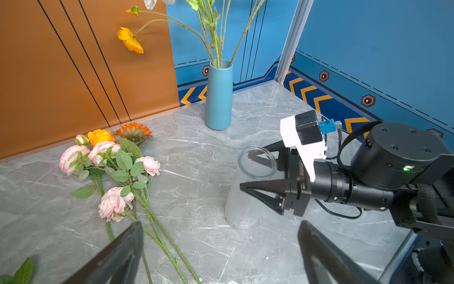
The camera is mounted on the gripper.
the blue vase at (220, 92) span = 8.1 in
the blue vase at (220, 92) measured width = 3.3 in
depth at the drooping yellow poppy at (125, 34) = 15.6 in
the blue vase at (220, 92) depth = 19.4 in
